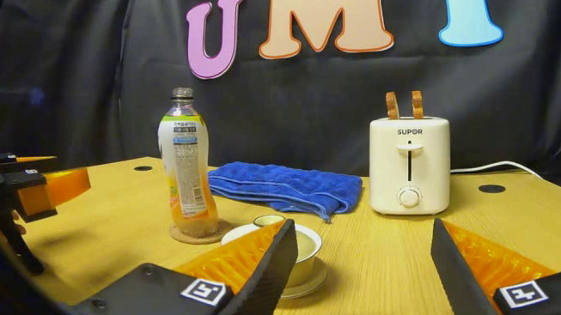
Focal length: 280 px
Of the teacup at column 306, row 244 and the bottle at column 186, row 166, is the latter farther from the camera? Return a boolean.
True
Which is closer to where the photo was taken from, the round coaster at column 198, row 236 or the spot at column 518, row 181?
The round coaster at column 198, row 236.
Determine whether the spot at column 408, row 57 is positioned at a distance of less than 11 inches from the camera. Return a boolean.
False
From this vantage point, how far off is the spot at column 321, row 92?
~72.8 centimetres.
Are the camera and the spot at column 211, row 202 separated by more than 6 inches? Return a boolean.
True
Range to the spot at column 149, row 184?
~62.8 centimetres.
